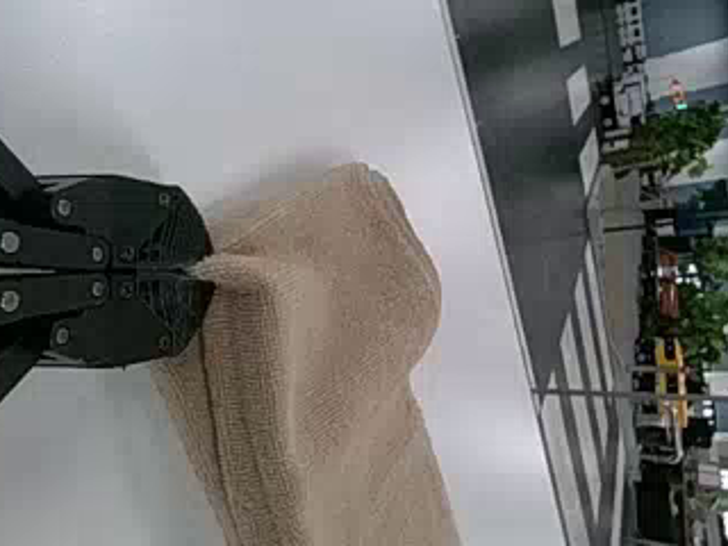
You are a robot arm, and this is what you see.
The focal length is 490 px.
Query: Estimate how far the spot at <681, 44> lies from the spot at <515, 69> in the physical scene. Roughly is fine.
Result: 11.7 m.
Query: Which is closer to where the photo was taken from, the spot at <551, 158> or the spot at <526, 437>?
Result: The spot at <526, 437>.
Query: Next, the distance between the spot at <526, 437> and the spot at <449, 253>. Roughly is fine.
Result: 0.3 m.
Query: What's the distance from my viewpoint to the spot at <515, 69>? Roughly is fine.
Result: 4.1 m.
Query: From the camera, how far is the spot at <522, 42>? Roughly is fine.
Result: 4.3 m.
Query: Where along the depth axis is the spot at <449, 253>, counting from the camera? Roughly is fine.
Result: 0.5 m.
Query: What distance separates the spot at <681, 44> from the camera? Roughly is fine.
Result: 12.4 m.
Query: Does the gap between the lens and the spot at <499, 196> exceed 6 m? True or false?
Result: False.
